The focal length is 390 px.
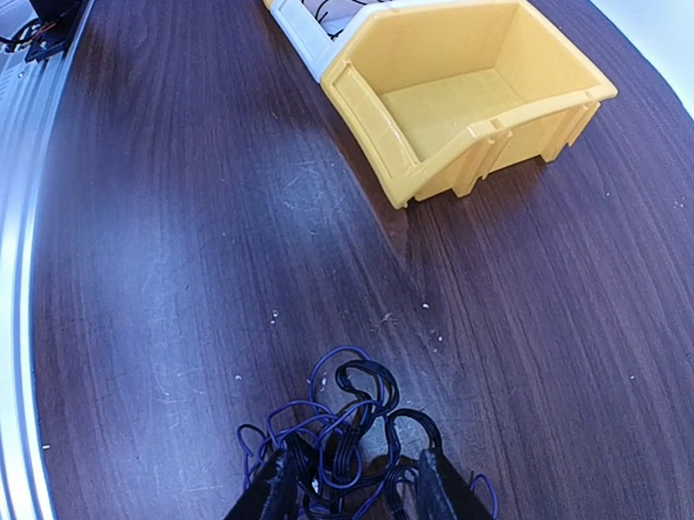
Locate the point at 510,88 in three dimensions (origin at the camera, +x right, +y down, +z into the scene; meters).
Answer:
(0.146, -0.154, 0.304)

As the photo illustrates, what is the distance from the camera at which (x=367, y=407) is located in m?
0.201

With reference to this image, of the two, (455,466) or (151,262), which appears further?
(151,262)

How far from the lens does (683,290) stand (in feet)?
0.784

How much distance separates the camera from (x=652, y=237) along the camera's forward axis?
25.7 cm

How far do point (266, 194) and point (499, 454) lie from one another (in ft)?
0.730

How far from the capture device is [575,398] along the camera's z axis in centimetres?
20.9

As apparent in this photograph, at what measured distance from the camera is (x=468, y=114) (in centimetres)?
28.9

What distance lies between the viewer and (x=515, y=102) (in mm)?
297

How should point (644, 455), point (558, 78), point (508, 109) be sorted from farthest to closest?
point (508, 109) > point (558, 78) > point (644, 455)

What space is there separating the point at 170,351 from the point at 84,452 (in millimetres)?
94

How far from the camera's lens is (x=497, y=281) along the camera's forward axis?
0.239 meters

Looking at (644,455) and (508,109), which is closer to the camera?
(644,455)

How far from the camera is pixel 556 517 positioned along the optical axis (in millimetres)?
179

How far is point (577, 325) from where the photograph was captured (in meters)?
0.228

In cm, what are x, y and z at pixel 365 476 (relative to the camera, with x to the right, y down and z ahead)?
(1.0, 12.4, 20.0)

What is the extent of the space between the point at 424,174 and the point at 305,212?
0.275 feet

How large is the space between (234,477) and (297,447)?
0.044m

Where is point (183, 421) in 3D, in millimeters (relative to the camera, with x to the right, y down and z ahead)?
(-96, 94, 200)

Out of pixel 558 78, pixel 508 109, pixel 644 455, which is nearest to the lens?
pixel 644 455

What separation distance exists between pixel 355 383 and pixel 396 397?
0.084ft

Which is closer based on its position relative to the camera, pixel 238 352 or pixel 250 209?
pixel 238 352

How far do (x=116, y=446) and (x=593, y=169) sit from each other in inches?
16.19
